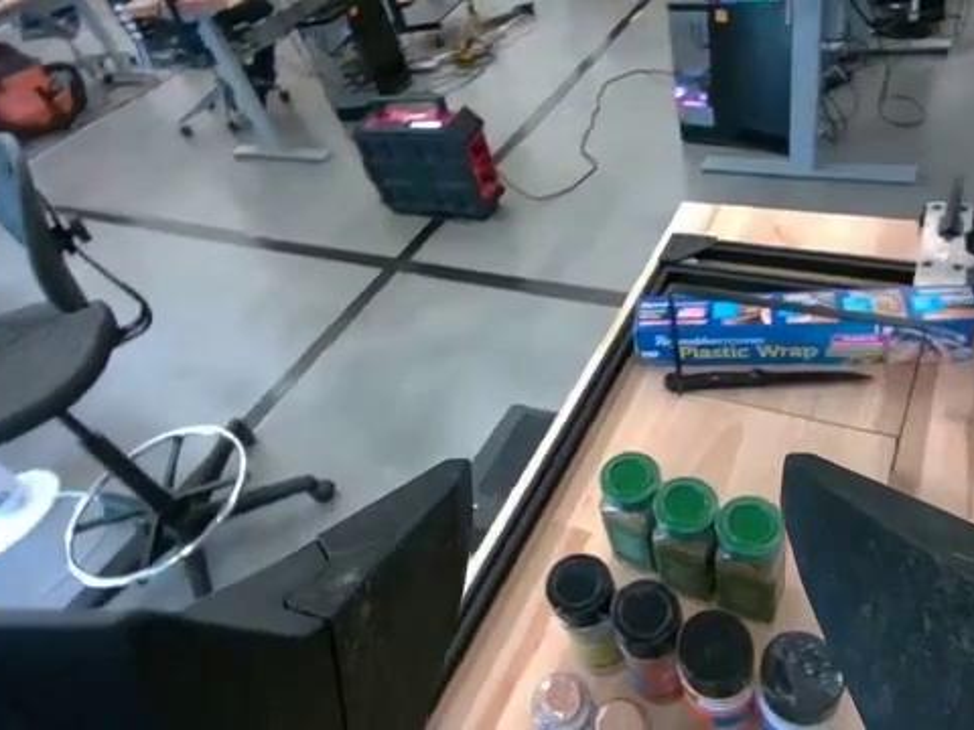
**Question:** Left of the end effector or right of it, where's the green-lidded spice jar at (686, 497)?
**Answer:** right

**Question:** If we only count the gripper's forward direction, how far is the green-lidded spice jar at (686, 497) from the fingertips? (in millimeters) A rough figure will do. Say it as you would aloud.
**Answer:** two hundred ninety-eight millimetres

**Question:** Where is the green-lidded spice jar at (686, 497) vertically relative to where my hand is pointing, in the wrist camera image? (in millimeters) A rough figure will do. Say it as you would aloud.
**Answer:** one hundred eighty-one millimetres down

